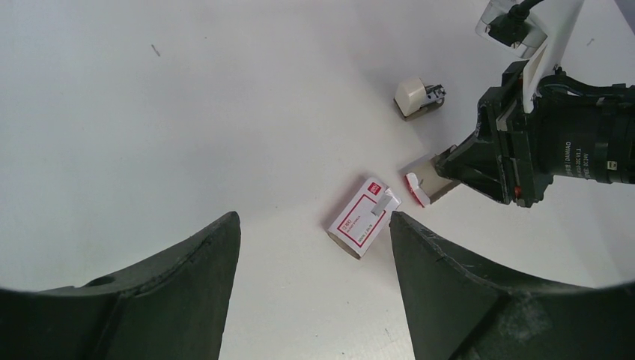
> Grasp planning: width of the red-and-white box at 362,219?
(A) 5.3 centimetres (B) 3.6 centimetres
B
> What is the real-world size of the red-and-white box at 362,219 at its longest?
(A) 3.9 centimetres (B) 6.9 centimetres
B
